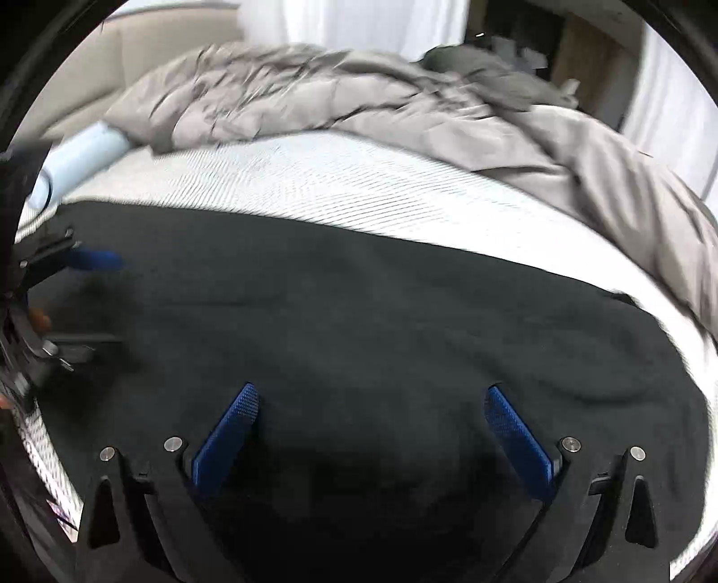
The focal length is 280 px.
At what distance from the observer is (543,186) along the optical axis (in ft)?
1.42

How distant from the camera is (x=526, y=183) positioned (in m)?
0.45

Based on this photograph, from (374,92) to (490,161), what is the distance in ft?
1.05

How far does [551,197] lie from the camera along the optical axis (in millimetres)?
435

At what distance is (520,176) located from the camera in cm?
44.6

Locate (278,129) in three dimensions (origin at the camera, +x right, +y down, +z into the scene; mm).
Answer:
(-209, -410, 508)

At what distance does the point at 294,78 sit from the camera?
0.53 metres

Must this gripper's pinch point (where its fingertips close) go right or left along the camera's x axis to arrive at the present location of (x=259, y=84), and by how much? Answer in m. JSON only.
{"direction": "left", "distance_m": 0.289}

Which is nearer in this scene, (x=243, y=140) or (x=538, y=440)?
(x=538, y=440)

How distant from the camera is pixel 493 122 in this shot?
1.482ft

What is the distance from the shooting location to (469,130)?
0.45 meters

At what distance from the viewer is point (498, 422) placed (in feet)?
0.32

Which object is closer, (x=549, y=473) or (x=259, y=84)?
(x=549, y=473)

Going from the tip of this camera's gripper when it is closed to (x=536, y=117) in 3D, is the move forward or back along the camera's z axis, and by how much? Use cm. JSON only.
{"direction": "forward", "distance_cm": 26.8}

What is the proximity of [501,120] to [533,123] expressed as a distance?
0.08 metres

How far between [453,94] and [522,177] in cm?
25.9

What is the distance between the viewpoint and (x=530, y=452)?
68 millimetres

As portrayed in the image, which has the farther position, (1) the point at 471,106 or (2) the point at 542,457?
(1) the point at 471,106

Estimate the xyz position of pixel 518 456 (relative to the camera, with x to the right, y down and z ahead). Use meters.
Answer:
(0.053, 0.053, 0.076)

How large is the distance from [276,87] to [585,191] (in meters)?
0.75

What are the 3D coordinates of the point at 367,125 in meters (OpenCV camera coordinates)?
(-0.003, -0.412, 0.521)

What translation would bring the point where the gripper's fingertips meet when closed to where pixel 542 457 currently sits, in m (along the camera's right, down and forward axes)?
(0.051, 0.008, -0.069)

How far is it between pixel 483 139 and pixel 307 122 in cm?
39.9

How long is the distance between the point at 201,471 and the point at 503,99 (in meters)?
0.74

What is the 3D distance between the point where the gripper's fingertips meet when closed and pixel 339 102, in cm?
65.0
